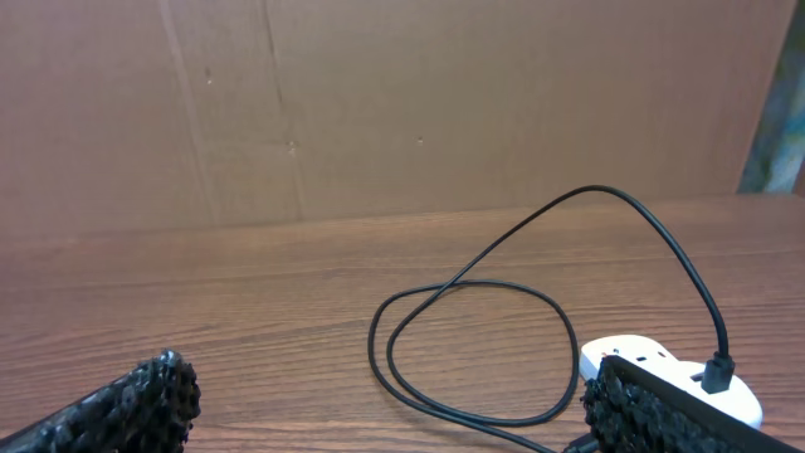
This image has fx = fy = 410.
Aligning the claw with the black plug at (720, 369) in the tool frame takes 7.2 inches right and 3.9 inches down.
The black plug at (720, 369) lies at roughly 9.1 inches from the camera.
